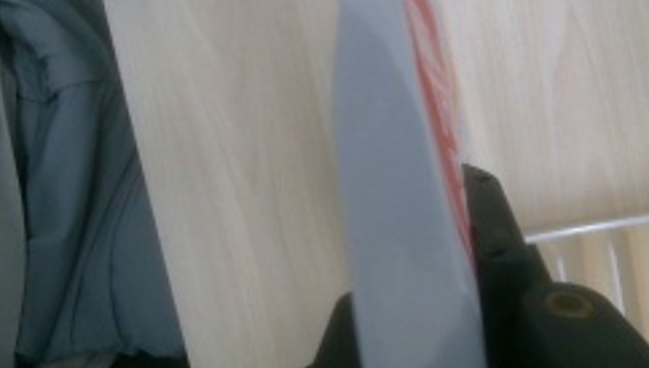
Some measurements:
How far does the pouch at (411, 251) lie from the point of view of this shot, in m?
0.073

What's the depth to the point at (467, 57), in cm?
32.3

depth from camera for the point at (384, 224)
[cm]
7.4

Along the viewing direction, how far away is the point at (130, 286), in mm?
435

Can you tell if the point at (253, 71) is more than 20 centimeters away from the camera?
Yes.

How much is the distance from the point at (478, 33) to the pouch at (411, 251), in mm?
276

